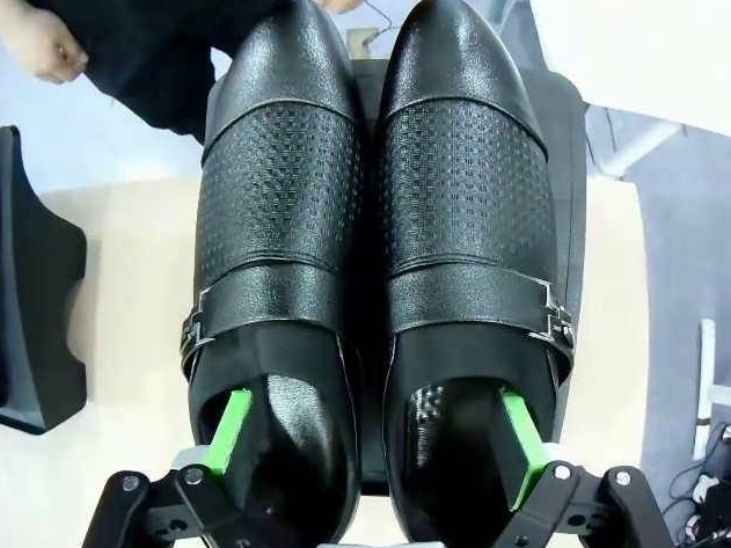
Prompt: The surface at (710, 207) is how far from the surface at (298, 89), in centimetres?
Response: My estimate is 156.6 centimetres.

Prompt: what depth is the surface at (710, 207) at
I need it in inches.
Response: I'd estimate 43.4 inches.

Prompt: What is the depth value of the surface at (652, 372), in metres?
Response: 1.054 metres from the camera.

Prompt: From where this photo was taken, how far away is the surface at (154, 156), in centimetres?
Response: Roughly 118.9 centimetres.

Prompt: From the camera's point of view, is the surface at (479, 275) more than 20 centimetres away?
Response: No

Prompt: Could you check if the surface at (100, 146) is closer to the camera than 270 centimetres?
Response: Yes

